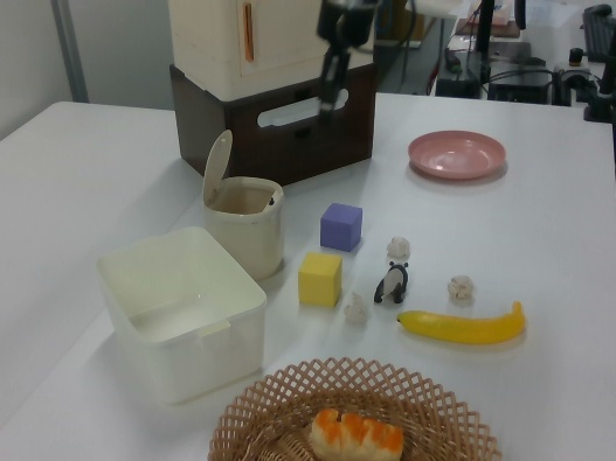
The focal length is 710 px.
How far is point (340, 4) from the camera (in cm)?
94.8
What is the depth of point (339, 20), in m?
0.954
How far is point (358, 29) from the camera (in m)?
0.960
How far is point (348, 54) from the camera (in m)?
1.021
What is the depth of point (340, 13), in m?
0.950
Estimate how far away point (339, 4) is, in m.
0.949
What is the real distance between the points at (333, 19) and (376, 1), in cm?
6.0
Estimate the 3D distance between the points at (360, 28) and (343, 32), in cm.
2.4
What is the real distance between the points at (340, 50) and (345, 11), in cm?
6.3
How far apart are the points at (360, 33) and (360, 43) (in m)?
0.015
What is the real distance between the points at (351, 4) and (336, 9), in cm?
2.6
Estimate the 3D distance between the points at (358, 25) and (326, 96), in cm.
10.9
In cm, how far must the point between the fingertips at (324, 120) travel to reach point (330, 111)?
2.2
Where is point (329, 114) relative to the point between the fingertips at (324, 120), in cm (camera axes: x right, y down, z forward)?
0.4, -0.4, -2.2
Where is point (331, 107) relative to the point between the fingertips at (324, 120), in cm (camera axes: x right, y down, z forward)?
0.8, -1.4, -2.2
